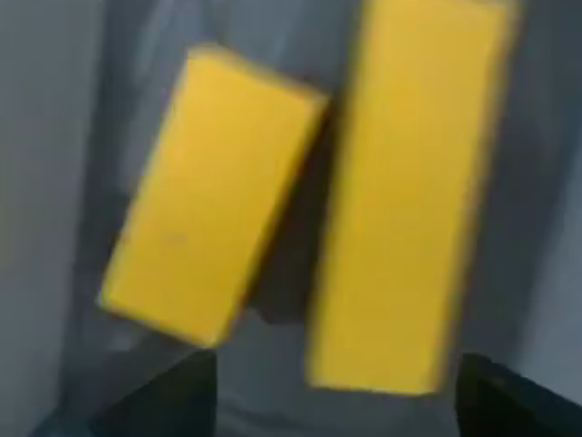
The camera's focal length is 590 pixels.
A grasp on the yellow block seen at (244, 114) requires a jaw opening of about 3.1 cm.
The span of the yellow block seen at (244, 114) along its longest direction is 6.4 cm.
The camera is separated from the yellow block seen at (244, 114) by 13.0 cm.
